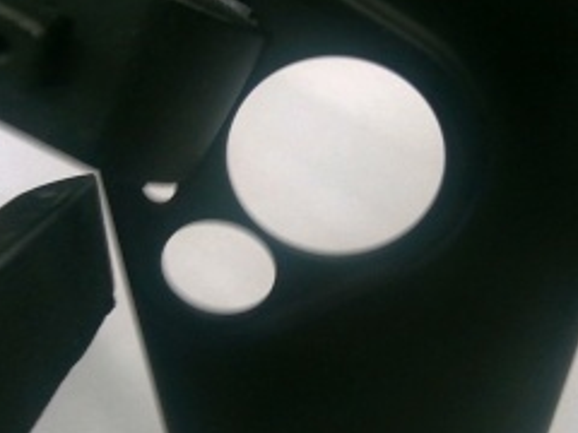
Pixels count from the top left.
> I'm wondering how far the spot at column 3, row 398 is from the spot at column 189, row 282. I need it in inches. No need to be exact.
About 7 inches
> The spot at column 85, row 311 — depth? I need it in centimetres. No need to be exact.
About 8 centimetres
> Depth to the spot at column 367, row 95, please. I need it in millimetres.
About 287 millimetres
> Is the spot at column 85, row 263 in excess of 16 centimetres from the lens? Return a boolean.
False
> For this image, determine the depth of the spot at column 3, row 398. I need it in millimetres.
About 64 millimetres
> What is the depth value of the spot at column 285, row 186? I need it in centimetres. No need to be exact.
About 26 centimetres
